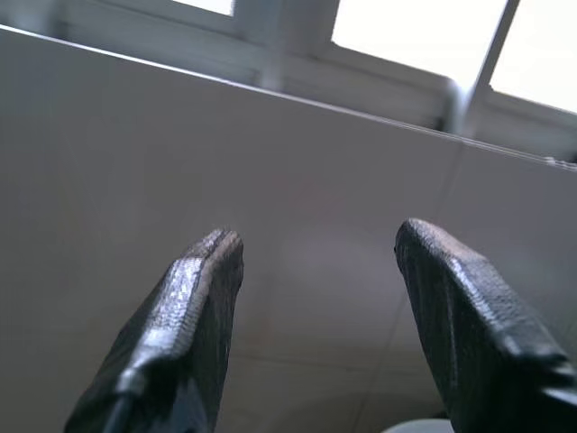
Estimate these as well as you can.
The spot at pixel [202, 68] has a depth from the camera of 13.6 in.
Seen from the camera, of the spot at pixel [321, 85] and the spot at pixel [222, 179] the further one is the spot at pixel [321, 85].
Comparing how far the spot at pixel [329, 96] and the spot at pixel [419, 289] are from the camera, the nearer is the spot at pixel [419, 289].
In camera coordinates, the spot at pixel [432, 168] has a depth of 12.5 in.
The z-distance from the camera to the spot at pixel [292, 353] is 14.2 in.
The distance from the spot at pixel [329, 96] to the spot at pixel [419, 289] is 12.1 in.
